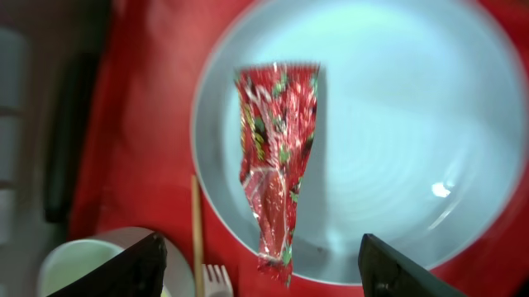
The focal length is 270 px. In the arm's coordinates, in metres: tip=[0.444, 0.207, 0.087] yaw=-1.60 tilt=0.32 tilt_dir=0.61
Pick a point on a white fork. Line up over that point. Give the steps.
White fork: pixel (217, 284)
Going straight down, the gripper lands at: (285, 182)
Error right in the picture ~ -0.055 m
Error up in the picture ~ -0.094 m
Picture right, in the arm's axes = (cos(yaw), sin(yaw)) = (cos(-1.60), sin(-1.60)) = (-0.029, -1.000)
Picture up, in the arm's axes = (-sin(yaw), cos(yaw)) = (1.000, -0.029)
Move = error right * picture right + error up * picture up = -0.055 * (-0.029, -1.000) + (-0.094) * (1.000, -0.029) = (-0.092, 0.058) m
Target = tip + move = (0.444, 0.207) + (-0.092, 0.058) = (0.352, 0.265) m
Length of the move = sqrt((-0.092)**2 + 0.058**2) = 0.109 m
Lined up to begin with (within 0.02 m)? 0.109 >= 0.02, so no
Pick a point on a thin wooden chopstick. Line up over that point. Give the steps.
Thin wooden chopstick: pixel (197, 260)
Going straight down, the gripper lands at: (285, 182)
Error right in the picture ~ -0.071 m
Error up in the picture ~ -0.073 m
Picture right, in the arm's axes = (cos(yaw), sin(yaw)) = (cos(-1.60), sin(-1.60)) = (-0.029, -1.000)
Picture up, in the arm's axes = (-sin(yaw), cos(yaw)) = (1.000, -0.029)
Move = error right * picture right + error up * picture up = -0.071 * (-0.029, -1.000) + (-0.073) * (1.000, -0.029) = (-0.071, 0.073) m
Target = tip + move = (0.444, 0.207) + (-0.071, 0.073) = (0.373, 0.280) m
Length of the move = sqrt((-0.071)**2 + 0.073**2) = 0.102 m
Lined up to begin with (within 0.02 m)? 0.102 >= 0.02, so no
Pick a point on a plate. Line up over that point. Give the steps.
Plate: pixel (417, 161)
Going straight down, the gripper lands at: (285, 182)
Error right in the picture ~ 0.079 m
Error up in the picture ~ 0.015 m
Picture right, in the arm's axes = (cos(yaw), sin(yaw)) = (cos(-1.60), sin(-1.60)) = (-0.029, -1.000)
Picture up, in the arm's axes = (-sin(yaw), cos(yaw)) = (1.000, -0.029)
Move = error right * picture right + error up * picture up = 0.079 * (-0.029, -1.000) + 0.015 * (1.000, -0.029) = (0.013, -0.079) m
Target = tip + move = (0.444, 0.207) + (0.013, -0.079) = (0.457, 0.128) m
Length of the move = sqrt(0.013**2 + (-0.079)**2) = 0.080 m
Lined up to begin with (within 0.02 m)? 0.080 >= 0.02, so no
